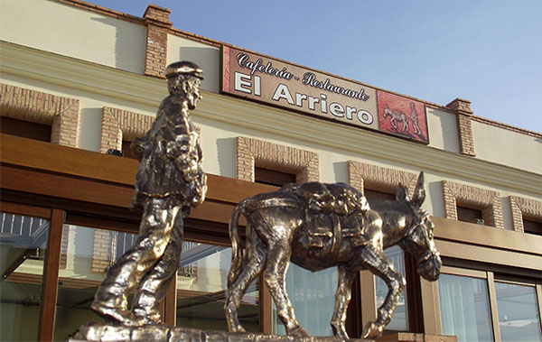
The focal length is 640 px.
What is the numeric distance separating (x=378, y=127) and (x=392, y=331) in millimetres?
7700

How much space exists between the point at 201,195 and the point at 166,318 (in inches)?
147

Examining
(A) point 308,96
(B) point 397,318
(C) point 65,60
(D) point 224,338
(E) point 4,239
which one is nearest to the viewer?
(D) point 224,338

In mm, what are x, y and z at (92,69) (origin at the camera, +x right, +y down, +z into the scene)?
(-3511, -1991, 12594)

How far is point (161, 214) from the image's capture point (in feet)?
15.0

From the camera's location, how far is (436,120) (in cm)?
1750

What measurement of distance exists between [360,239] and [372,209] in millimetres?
486

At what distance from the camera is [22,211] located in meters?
7.34

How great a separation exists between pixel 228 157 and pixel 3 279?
711cm

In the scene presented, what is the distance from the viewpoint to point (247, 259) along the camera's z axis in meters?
4.97

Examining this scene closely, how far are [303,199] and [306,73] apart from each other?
10754 mm

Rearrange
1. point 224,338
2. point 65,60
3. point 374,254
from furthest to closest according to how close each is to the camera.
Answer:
1. point 65,60
2. point 374,254
3. point 224,338

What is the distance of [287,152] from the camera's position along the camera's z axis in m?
14.6

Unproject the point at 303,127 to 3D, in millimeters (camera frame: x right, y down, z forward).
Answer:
(771, -1014, 14961)

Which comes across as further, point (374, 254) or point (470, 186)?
point (470, 186)

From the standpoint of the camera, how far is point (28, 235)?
7414 millimetres

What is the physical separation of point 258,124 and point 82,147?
402 centimetres

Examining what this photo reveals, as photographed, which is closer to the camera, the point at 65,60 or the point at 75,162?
the point at 75,162

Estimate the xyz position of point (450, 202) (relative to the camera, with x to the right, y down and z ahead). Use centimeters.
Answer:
(469, 83, 1675)

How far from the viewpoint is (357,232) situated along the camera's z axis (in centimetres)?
496

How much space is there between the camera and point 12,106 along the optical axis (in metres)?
11.7

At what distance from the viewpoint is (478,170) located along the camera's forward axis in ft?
57.6

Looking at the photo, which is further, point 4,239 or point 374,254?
point 4,239
